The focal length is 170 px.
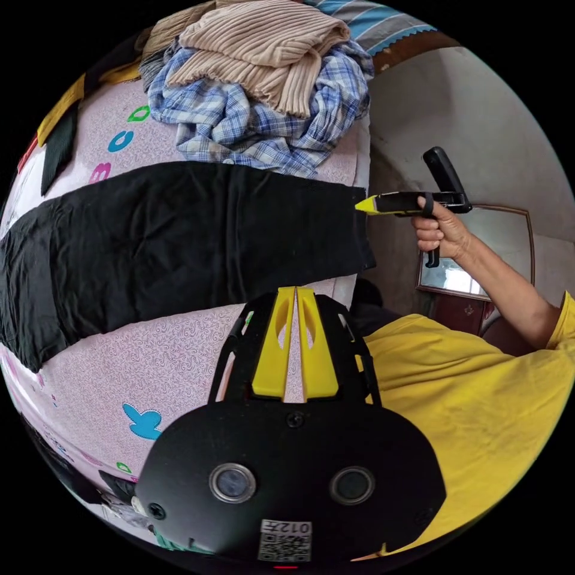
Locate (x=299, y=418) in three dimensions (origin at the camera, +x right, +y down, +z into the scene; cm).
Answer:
(0.3, 4.3, 4.8)

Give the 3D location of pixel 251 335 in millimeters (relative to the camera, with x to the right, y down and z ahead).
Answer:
(-20, 22, 84)

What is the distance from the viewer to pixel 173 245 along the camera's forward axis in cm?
14.4

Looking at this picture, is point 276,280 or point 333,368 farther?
point 276,280

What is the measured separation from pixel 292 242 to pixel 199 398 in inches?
9.09

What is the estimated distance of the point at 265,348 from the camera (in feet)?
0.258

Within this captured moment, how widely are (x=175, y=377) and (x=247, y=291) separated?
5.50 inches

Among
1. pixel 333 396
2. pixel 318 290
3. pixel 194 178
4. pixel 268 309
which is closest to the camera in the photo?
pixel 333 396

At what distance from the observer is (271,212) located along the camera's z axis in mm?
181

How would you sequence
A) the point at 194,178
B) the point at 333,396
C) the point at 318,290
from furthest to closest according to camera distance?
the point at 318,290 > the point at 194,178 > the point at 333,396

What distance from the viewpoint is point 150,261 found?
13.7 cm

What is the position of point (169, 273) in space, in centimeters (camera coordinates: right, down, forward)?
(-12.5, -2.0, 14.7)

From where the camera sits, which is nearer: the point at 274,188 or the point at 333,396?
the point at 333,396

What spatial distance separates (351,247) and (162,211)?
24.9 cm

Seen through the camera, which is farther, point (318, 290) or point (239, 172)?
point (318, 290)

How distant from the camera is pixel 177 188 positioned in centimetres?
13.4

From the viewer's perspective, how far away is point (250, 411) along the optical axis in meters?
0.049

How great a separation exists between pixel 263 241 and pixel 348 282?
14.5 centimetres

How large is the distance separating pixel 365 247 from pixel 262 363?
0.803 feet

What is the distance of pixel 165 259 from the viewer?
14.3 centimetres

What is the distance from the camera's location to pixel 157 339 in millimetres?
149

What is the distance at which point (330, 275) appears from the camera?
227 mm
